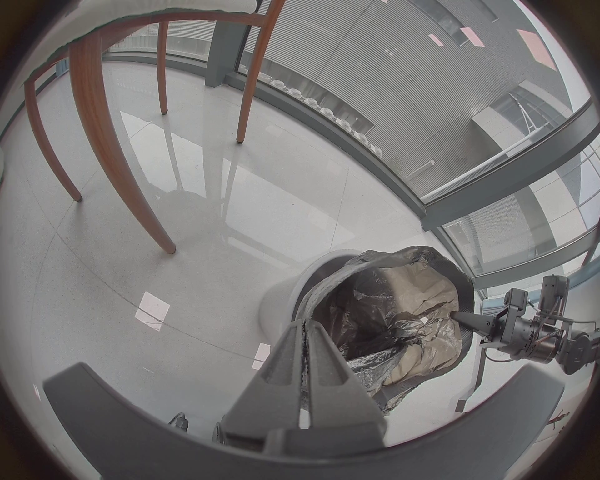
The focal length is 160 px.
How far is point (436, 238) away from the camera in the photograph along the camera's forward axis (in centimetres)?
98.3

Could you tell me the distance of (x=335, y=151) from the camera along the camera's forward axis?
66.8cm

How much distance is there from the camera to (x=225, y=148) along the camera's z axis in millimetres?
422

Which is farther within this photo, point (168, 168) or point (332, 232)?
point (332, 232)

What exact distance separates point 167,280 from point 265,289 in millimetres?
228

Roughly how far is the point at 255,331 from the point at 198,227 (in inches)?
10.88

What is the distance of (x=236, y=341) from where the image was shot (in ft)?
1.037

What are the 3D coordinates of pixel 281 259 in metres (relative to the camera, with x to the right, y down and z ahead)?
(-0.051, 0.050, 0.416)

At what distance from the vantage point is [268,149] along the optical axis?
49.3cm

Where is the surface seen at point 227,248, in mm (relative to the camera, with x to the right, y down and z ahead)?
(-173, 19, 363)

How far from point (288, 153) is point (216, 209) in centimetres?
32.2

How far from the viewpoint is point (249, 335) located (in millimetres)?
332

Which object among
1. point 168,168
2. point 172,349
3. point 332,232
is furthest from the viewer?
point 332,232

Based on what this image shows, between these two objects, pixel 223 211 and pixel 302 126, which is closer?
pixel 223 211

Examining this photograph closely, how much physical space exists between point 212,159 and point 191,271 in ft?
1.009

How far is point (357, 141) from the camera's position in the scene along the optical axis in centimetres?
72.5

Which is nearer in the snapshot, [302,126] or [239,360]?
[239,360]

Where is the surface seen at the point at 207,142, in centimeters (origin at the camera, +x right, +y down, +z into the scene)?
(-28.0, -29.3, 40.0)

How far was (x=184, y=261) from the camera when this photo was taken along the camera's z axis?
0.313m

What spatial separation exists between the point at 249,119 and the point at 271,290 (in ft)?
1.925

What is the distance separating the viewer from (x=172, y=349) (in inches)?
9.84

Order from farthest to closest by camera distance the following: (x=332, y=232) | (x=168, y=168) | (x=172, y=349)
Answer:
(x=332, y=232) > (x=168, y=168) > (x=172, y=349)

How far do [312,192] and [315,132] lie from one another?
35.5 cm
